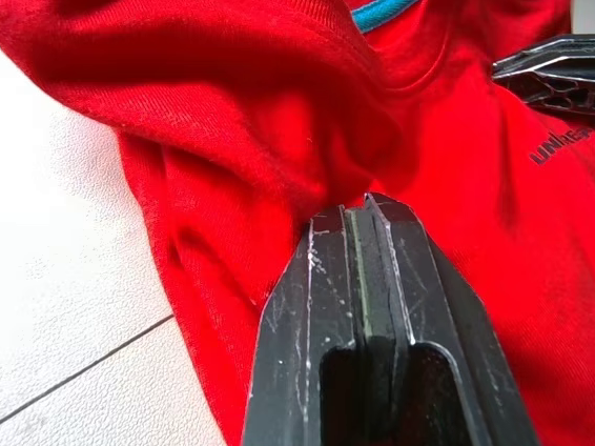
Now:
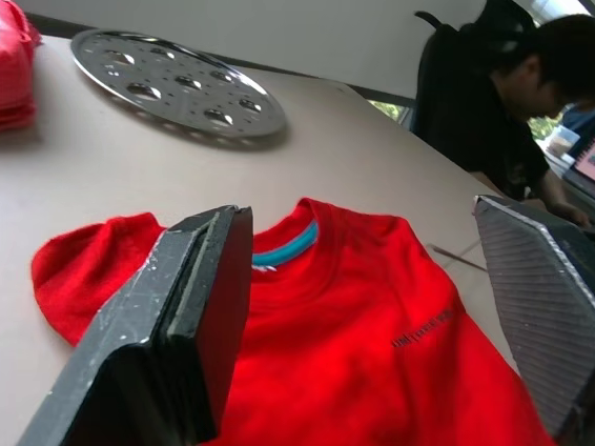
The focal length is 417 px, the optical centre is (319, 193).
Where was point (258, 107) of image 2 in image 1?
out of view
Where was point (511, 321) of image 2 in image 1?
on the gripper
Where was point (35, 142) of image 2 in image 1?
out of view
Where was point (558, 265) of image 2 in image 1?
on the gripper
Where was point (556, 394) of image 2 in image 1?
on the gripper
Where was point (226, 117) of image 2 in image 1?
out of view
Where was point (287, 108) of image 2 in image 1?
out of view
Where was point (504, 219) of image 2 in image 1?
on the gripper
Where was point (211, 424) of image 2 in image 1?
on the gripper
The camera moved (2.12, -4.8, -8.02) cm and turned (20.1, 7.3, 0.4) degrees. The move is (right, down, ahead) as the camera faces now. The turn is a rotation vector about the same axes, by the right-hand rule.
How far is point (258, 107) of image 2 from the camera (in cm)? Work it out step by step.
Same point in image 1: out of view, so can't triangulate
Estimated depth ~ 48.7 cm
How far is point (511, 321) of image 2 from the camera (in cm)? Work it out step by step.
Same point in image 1: it moves with the camera, so can't triangulate
Estimated depth ~ 8.4 cm
